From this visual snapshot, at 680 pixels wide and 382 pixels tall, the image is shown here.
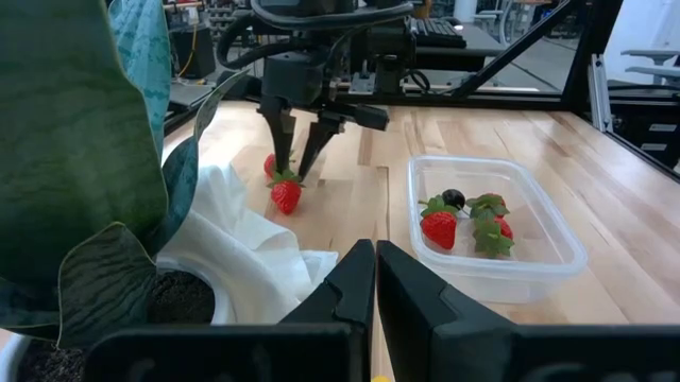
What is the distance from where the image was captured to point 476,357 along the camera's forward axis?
4.3 centimetres

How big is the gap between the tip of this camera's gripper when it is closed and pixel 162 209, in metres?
0.092

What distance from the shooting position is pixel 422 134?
23.25 inches

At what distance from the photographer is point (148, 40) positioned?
0.158 meters

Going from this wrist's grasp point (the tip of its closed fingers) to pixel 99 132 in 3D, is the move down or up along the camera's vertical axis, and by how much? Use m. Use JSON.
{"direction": "up", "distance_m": 0.036}

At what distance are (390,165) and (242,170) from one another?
0.679 feet

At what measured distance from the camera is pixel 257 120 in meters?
0.643

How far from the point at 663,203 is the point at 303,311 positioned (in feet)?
1.735

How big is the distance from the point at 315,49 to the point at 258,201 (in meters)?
0.186

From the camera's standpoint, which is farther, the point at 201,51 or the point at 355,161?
the point at 201,51

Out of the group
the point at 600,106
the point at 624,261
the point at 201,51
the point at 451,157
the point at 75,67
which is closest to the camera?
the point at 75,67

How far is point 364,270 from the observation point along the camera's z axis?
0.267 feet

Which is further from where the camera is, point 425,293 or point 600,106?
point 600,106

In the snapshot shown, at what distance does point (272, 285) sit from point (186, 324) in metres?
0.048

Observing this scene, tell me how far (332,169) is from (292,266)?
20.7cm

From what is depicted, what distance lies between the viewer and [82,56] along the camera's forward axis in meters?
0.067

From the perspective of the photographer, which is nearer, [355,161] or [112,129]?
[112,129]

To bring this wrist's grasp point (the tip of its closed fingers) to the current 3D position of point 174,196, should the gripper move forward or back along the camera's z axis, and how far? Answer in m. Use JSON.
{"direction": "forward", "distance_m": 0.040}

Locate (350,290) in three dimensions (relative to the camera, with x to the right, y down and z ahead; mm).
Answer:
(1, 20, 71)

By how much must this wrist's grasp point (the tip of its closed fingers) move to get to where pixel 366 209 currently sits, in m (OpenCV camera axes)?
(0.016, -0.002, 0.290)

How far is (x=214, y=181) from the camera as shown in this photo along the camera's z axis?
19.8 centimetres

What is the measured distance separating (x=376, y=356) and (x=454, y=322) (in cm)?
22.0

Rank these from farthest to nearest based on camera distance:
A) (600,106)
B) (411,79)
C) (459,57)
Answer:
1. (459,57)
2. (411,79)
3. (600,106)

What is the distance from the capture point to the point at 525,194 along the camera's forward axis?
0.355 m

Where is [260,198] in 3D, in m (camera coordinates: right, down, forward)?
(-0.099, 0.005, 0.416)

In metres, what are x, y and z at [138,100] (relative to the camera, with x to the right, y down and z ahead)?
(-0.052, -0.024, 0.087)

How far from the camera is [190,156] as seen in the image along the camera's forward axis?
0.155 metres
